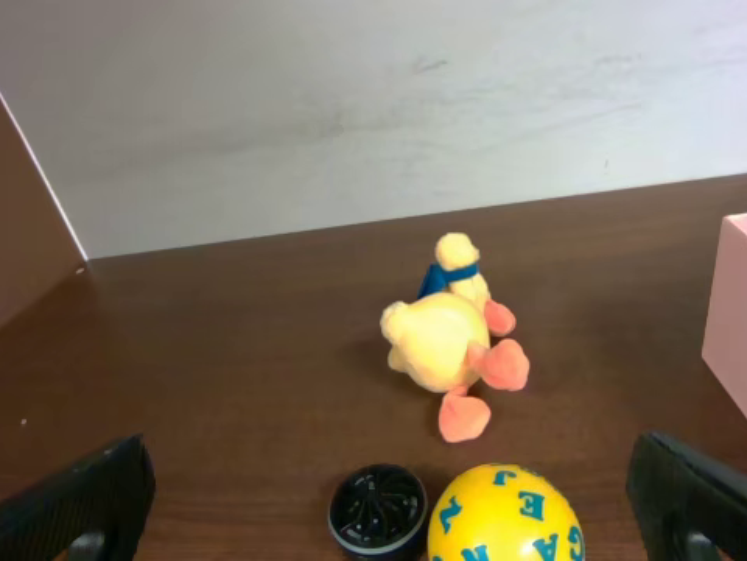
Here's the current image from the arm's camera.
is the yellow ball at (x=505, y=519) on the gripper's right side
Yes

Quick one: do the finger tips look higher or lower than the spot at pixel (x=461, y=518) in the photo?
Higher

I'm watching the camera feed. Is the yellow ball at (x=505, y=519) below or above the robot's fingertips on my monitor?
Below

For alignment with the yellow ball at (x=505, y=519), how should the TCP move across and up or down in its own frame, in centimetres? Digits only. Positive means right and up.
[4.7, -10.7]

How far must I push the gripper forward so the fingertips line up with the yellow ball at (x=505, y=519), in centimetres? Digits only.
7.3

